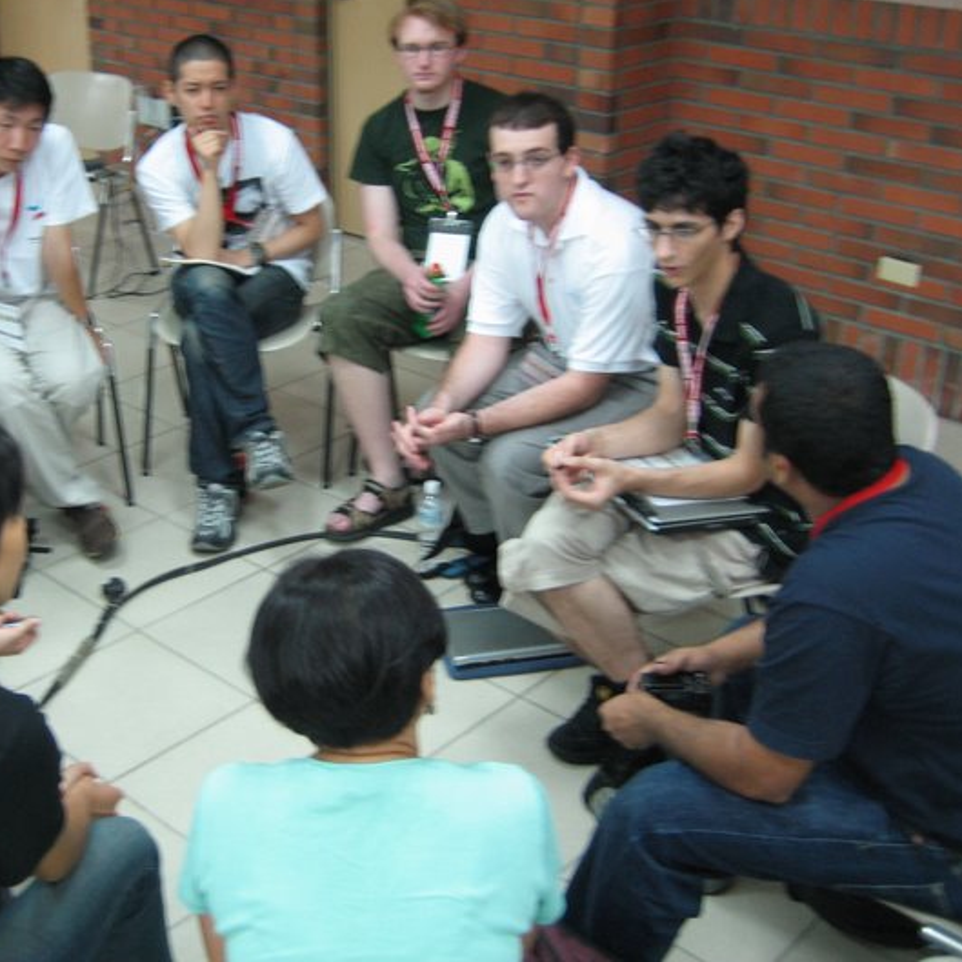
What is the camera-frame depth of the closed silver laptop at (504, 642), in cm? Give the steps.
Edges: (446, 669), (581, 660)
True span parallel to the image plane ≈ 30.1 cm
Span in pixels = √((581 - 446)² + (669 - 660)²) = 135 px
Focal length ≈ 1330 px
Distance = focal length × true span / span in pixels = 1330 × 30.1 / 135 = 296.5 cm
